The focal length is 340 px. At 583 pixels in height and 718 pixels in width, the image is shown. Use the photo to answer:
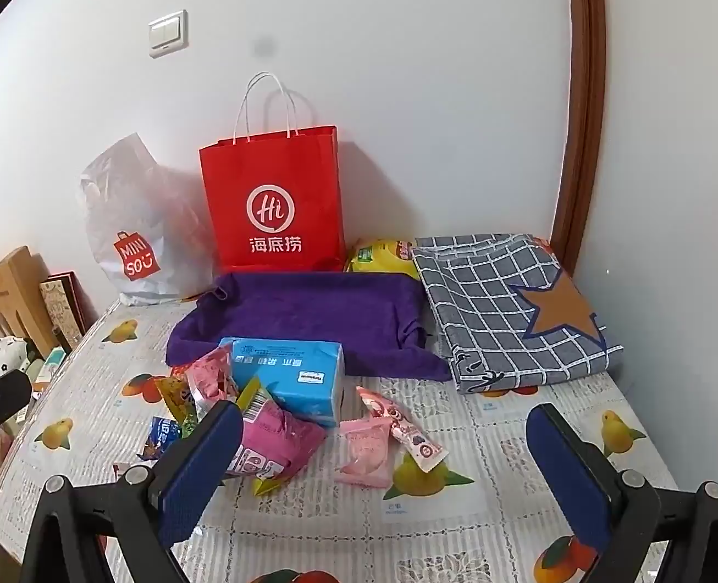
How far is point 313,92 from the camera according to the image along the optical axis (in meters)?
0.53

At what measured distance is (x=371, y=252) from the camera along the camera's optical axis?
24.14 inches

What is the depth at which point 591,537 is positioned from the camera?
5.0 centimetres

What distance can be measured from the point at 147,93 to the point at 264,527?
2.463 feet

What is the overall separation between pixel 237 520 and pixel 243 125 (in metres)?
0.61

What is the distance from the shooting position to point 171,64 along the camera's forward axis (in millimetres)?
476

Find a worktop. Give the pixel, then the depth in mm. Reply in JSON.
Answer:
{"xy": [432, 555], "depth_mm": 214}

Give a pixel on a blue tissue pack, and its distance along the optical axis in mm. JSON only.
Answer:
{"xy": [289, 379], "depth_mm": 333}

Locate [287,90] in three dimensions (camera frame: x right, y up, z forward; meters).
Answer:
(-0.134, 0.362, 0.527)

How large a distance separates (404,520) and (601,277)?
571mm

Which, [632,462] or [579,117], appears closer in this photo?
[632,462]

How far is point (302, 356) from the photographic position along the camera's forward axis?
14.21 inches

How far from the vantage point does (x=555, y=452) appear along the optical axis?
77 mm

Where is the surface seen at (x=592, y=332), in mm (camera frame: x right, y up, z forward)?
(330, -55, 397)

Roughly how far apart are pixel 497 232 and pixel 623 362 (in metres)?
0.37

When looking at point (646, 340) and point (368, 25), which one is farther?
point (368, 25)

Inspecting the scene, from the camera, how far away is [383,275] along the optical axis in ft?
1.87

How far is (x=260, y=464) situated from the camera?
0.26 metres

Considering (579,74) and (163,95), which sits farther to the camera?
(163,95)
